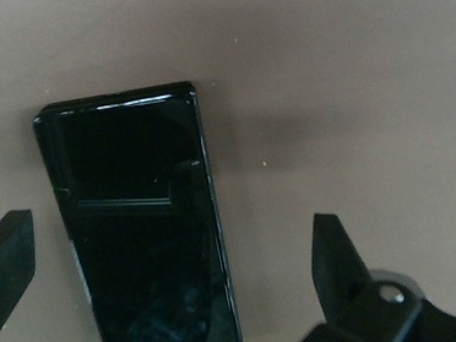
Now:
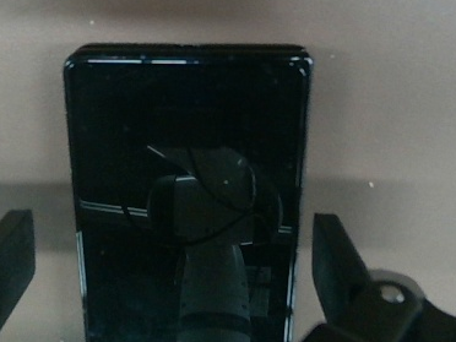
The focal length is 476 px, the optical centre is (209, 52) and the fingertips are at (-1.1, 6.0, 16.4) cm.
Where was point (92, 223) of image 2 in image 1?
[88, 218]
